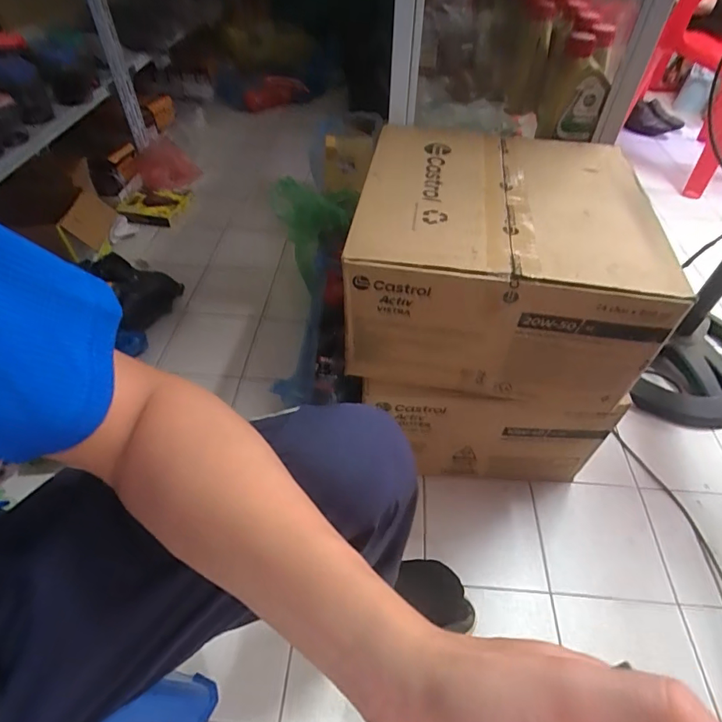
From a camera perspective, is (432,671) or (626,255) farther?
(626,255)

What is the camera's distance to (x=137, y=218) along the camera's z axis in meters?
1.280

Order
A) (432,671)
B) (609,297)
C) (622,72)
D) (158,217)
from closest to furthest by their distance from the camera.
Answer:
(432,671) < (609,297) < (622,72) < (158,217)

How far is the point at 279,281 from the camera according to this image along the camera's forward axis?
1.103 meters

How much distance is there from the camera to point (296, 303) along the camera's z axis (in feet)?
3.494

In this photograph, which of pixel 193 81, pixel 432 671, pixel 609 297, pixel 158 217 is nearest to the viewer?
pixel 432 671

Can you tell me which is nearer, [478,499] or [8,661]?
[8,661]

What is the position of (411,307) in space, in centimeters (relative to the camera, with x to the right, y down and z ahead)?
(6.4, -6.8, 57.4)

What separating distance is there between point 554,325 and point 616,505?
429 mm

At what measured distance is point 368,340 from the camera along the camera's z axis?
2.070 ft

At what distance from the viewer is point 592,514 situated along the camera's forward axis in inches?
30.62

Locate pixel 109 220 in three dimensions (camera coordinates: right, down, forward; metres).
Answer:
(-0.630, -0.352, 1.137)

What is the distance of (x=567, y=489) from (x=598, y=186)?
0.510m

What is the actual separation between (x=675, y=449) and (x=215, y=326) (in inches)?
39.72

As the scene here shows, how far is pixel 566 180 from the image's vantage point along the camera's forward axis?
2.220ft

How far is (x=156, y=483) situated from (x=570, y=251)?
1.690ft

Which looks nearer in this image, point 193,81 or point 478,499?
point 478,499

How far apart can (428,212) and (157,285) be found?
661mm

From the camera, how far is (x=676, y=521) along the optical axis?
0.771 metres

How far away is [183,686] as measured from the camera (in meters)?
0.568

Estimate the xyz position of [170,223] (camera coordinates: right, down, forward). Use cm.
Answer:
(-53.6, -38.6, 128.2)

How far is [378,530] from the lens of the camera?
1.079 feet

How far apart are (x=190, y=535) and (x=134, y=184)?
1334mm
